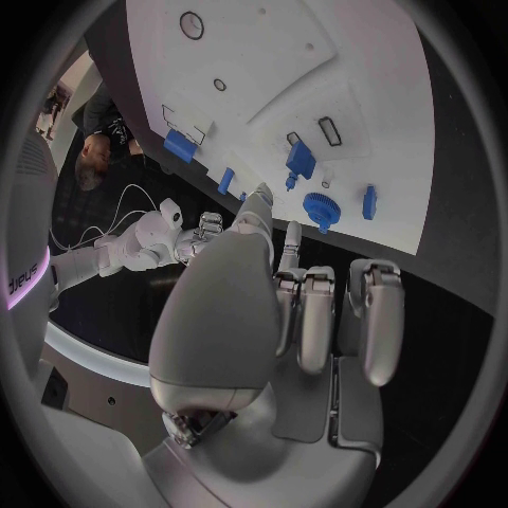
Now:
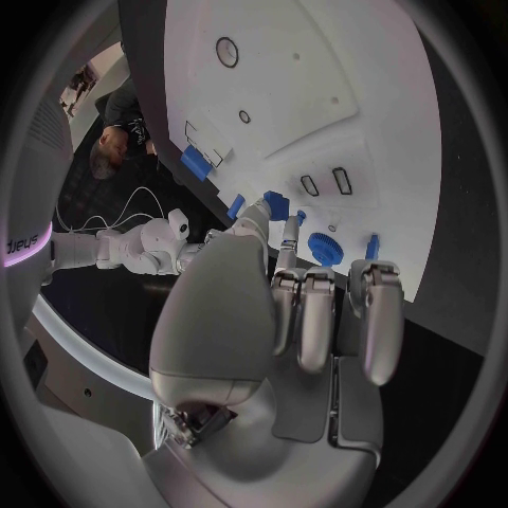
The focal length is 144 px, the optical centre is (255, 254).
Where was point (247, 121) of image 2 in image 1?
[223, 88]
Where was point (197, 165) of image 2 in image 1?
[181, 148]
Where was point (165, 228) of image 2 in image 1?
[158, 220]
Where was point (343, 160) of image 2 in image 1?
[328, 109]
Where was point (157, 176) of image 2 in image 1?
[144, 170]
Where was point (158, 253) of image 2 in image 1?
[155, 247]
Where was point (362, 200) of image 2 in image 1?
[353, 149]
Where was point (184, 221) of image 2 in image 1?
[176, 210]
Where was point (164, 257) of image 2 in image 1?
[162, 249]
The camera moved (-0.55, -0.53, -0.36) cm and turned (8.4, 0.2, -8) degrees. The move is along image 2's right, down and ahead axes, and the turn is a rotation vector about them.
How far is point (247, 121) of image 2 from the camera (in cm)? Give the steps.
In image 1: (223, 88)
Lens distortion: too large to triangulate
Estimated depth ≈ 11.6 cm
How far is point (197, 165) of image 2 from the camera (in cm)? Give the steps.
In image 1: (181, 148)
Lens distortion: too large to triangulate
Estimated depth ≈ 23.8 cm
